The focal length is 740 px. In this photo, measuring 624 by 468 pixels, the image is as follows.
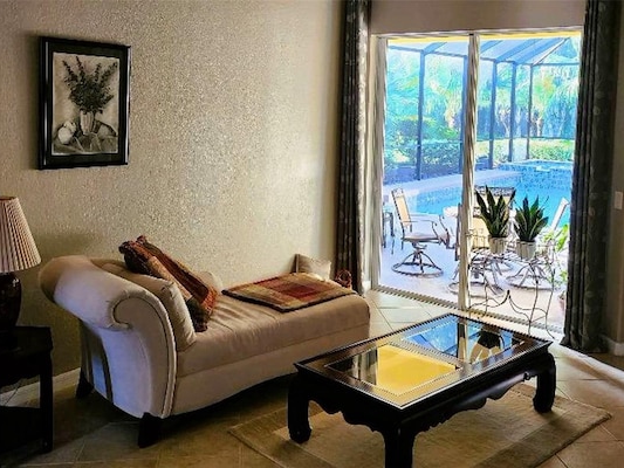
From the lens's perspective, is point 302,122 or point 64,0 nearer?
point 64,0

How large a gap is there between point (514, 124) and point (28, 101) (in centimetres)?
372

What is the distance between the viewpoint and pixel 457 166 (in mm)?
6254

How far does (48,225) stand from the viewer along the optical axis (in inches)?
167

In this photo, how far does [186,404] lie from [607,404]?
2458mm

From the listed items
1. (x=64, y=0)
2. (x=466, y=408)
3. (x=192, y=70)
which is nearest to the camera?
(x=466, y=408)

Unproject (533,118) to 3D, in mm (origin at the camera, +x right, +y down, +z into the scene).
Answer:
(1764, -919, 5869)

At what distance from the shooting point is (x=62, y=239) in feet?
14.1

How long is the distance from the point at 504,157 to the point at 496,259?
84 cm

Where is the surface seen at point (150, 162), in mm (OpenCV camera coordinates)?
(-1037, -462, 4775)

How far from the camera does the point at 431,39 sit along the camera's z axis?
6235 mm

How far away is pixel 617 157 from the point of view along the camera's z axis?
5.11 m

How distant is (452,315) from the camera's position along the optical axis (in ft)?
15.3

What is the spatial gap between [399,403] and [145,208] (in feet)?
7.51

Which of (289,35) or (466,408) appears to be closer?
(466,408)

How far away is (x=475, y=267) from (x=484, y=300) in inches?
11.6

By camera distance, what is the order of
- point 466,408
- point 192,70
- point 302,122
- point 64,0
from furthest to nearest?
point 302,122 → point 192,70 → point 64,0 → point 466,408

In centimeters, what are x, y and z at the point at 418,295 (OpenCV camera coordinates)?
(96, 55, 664)

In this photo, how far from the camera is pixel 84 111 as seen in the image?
4336mm

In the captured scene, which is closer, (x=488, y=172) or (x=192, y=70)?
(x=192, y=70)

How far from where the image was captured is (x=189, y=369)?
382 cm

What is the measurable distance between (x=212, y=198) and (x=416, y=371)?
2181 millimetres

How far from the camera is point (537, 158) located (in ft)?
19.3
